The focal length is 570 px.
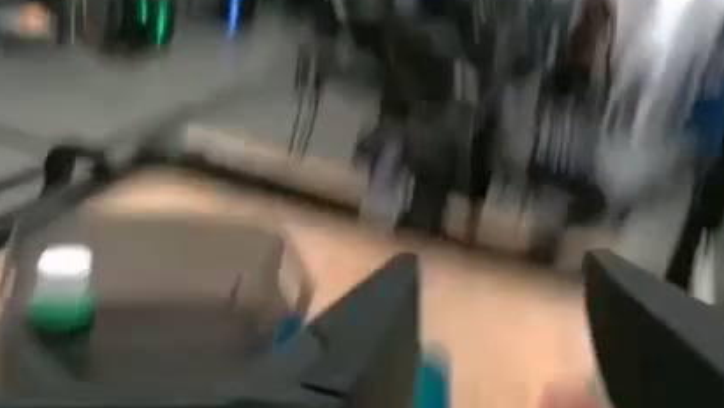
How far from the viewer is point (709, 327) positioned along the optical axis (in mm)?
67

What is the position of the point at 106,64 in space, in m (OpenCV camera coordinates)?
(-1.812, -1.012, 4.324)

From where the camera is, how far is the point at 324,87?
1.235 m

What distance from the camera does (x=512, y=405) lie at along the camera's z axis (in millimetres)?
497

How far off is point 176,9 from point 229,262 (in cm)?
512.8

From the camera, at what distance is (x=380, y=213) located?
2.543 feet

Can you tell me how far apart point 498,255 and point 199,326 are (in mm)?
410

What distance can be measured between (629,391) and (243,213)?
0.657 metres

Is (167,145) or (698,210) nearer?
(698,210)

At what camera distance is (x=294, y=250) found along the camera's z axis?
1.589 feet

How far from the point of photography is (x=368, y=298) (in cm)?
8.5

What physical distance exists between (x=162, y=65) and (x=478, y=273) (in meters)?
4.445

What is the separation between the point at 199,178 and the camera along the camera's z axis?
0.778 metres

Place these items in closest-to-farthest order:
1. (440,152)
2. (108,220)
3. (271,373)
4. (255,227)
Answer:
(271,373), (108,220), (255,227), (440,152)

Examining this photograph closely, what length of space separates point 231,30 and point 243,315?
207.85 inches

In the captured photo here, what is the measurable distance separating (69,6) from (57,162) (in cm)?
452.5

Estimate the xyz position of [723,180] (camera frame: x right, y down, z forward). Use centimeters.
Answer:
(45.6, -2.9, 66.1)

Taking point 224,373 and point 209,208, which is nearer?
point 224,373

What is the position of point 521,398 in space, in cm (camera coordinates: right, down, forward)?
(14.5, 17.6, 51.0)

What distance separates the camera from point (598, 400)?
53.0 centimetres

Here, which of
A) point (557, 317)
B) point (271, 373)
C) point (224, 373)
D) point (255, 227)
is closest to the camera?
point (271, 373)

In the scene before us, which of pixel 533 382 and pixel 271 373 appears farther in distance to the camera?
pixel 533 382

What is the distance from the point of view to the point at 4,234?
55.6cm
